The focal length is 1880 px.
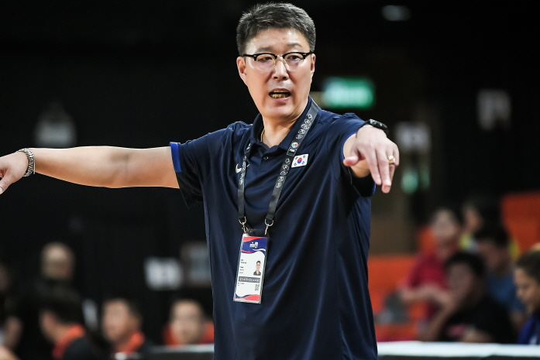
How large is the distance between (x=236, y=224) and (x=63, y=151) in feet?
2.04

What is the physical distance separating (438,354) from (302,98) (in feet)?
6.03

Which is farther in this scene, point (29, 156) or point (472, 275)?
point (472, 275)

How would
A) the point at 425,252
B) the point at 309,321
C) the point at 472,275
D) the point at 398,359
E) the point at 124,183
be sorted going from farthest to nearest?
the point at 425,252 → the point at 472,275 → the point at 398,359 → the point at 124,183 → the point at 309,321

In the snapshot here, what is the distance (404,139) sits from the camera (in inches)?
1112

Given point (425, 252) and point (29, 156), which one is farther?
point (425, 252)

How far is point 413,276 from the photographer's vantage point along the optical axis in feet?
46.2

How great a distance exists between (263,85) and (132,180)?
670mm

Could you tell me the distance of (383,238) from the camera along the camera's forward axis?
86.7 ft

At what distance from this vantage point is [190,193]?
4.81 m

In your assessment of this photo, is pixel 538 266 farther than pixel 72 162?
Yes

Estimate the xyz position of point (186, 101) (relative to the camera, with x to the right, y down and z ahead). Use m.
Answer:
(-0.98, -0.92, 22.16)

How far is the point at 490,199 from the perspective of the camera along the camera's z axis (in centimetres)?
1945

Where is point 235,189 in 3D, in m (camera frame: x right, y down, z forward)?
(-0.08, 0.02, 4.42)

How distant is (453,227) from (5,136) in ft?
28.7

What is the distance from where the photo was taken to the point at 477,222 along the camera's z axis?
1482 centimetres

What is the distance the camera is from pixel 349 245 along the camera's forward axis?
4.08 meters

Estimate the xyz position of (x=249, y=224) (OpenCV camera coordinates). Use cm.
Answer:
(-5, 10, 427)

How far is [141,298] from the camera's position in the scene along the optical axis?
1666 cm

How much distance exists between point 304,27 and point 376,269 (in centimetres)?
1562

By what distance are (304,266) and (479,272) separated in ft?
22.3

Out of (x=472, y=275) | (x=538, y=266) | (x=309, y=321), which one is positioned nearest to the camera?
(x=309, y=321)

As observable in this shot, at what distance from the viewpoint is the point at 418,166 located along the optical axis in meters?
28.8
